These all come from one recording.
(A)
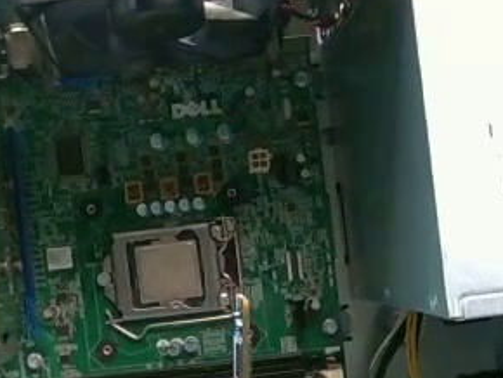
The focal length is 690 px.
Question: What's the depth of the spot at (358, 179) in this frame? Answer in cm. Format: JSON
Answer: {"result_cm": 34.1}

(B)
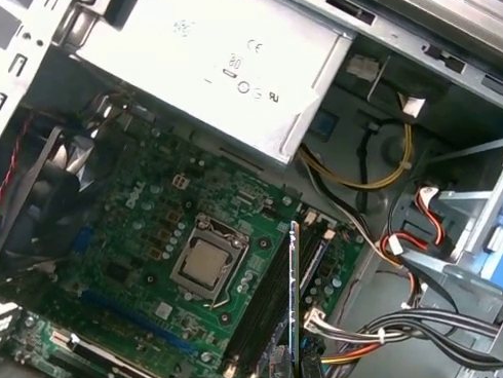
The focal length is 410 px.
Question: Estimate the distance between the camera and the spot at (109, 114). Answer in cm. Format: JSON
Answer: {"result_cm": 32.2}

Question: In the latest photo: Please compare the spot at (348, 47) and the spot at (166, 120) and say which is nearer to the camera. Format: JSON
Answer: {"result": "spot at (348, 47)"}

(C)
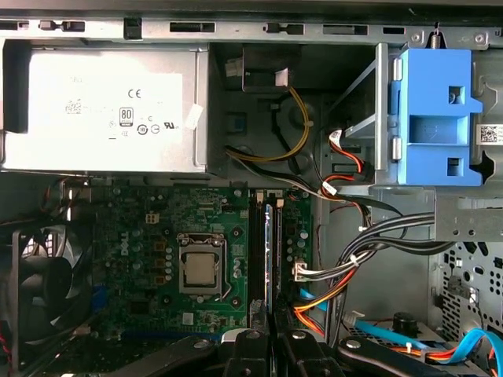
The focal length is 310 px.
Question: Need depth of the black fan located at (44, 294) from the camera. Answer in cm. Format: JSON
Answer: {"result_cm": 22.7}

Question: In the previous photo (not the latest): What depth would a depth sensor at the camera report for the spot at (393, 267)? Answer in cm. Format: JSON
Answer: {"result_cm": 36.7}

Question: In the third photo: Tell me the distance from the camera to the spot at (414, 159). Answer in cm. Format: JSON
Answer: {"result_cm": 18.2}

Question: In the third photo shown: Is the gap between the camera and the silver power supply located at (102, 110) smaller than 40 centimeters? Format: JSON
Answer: {"result": true}

